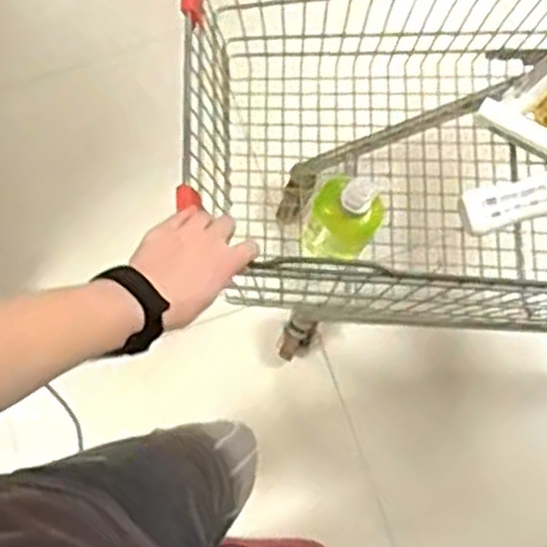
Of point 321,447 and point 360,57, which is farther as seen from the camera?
point 321,447

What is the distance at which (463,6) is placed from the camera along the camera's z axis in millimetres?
942

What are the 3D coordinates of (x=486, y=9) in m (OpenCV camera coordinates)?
(0.266, -0.329, 0.951)

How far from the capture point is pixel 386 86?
107.6 cm

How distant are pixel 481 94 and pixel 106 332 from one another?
28.68 inches

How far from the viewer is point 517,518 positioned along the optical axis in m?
1.393

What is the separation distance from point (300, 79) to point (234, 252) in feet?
1.470

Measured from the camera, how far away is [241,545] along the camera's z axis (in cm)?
131.4

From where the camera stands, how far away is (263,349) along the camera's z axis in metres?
1.440

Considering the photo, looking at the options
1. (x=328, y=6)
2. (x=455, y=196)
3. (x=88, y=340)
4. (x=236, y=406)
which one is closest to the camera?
(x=88, y=340)

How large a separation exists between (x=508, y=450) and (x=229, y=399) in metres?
0.518

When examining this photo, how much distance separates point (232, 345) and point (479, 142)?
0.602 meters

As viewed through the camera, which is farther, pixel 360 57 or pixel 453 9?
pixel 360 57

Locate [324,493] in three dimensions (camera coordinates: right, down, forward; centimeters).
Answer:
(9.4, 40.3, 143.7)

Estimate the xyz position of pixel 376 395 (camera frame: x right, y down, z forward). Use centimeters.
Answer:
(19.2, 22.6, 144.1)

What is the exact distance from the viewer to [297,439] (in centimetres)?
144.2

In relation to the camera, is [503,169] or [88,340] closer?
[88,340]

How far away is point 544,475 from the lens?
139.2 centimetres

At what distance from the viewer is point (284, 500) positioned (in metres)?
1.432

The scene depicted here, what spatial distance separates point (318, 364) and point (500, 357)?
336 millimetres

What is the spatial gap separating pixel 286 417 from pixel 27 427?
53.0cm

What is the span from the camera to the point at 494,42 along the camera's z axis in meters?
1.022

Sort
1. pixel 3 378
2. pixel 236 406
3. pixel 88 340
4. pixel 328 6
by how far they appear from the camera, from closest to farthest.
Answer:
pixel 3 378 < pixel 88 340 < pixel 328 6 < pixel 236 406
